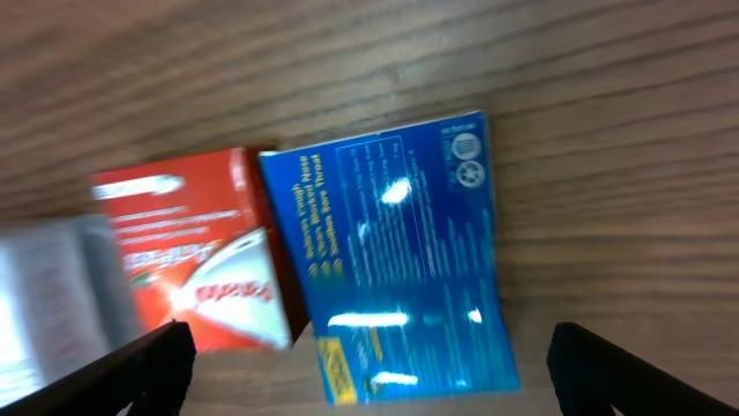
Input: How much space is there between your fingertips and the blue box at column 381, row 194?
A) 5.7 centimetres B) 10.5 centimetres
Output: A
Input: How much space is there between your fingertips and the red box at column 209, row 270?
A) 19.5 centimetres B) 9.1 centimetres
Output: B
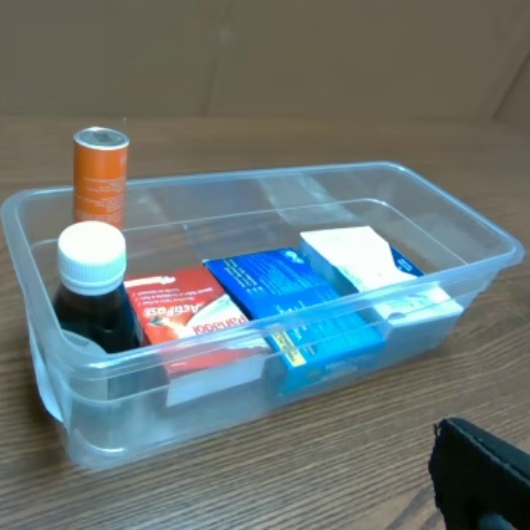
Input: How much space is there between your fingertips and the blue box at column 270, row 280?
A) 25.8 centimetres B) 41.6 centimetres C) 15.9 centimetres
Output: A
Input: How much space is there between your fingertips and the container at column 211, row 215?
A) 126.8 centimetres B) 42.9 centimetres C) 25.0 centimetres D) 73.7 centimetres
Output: C
